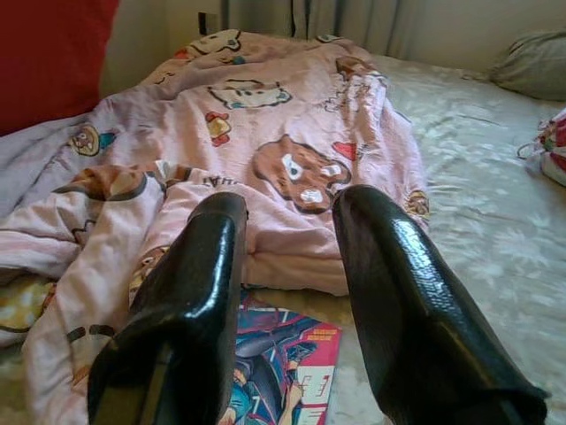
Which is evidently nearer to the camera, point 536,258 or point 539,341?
point 539,341

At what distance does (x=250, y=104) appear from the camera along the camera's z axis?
2.824 feet

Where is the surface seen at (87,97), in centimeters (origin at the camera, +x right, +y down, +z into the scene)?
(-39.7, -22.9, 73.9)

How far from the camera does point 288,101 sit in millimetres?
896

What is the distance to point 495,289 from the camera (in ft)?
1.72

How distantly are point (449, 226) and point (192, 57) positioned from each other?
2.842 feet

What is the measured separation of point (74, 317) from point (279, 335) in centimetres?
22.1

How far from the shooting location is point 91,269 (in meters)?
0.40

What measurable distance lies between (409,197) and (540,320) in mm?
264

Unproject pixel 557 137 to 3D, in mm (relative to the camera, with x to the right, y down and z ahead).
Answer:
(576, -148, 735)

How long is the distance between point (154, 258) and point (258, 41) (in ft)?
3.15

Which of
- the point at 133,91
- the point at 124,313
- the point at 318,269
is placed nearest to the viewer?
the point at 124,313

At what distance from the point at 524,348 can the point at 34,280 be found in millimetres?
601

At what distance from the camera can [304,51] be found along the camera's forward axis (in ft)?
3.56

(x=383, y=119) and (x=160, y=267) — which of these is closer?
(x=160, y=267)

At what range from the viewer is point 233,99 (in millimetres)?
868

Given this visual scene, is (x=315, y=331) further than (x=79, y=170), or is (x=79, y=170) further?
(x=79, y=170)

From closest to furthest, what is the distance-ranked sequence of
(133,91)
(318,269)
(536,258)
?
(318,269) → (536,258) → (133,91)

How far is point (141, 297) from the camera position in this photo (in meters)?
0.06

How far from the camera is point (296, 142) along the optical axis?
0.75 m

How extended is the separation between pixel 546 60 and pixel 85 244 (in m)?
1.32

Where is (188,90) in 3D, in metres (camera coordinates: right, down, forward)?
(-0.221, -0.287, 0.872)

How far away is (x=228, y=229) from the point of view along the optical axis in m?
0.07
